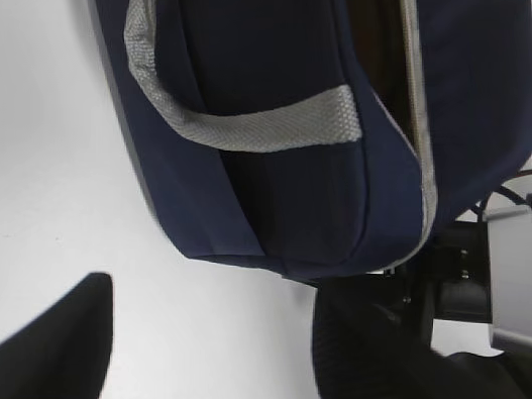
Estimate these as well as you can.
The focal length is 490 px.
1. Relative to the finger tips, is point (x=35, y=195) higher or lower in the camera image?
Higher
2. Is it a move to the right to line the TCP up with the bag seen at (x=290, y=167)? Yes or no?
Yes
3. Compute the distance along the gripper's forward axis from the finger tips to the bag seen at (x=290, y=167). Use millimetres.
88
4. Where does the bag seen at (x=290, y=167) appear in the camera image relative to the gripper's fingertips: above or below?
Above
